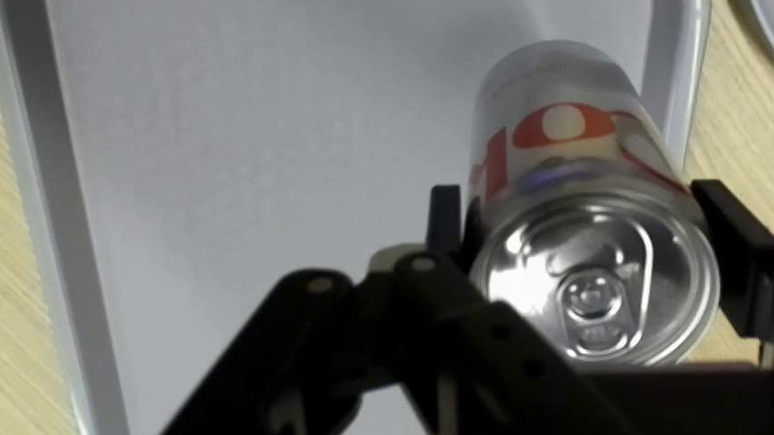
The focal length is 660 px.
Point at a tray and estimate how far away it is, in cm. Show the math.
Location: (253, 18)
Edge pixels: (20, 185), (707, 24)
Size in pixels = √((707 - 20)² + (185 - 24)²) = 706 px
True size ≈ 31.5 cm
Depth = focal length × true size / size in pixels = 660 × 31.5 / 706 = 29.4 cm
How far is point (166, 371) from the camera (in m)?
0.364
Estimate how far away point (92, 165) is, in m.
0.318
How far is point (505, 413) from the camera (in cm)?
7.9
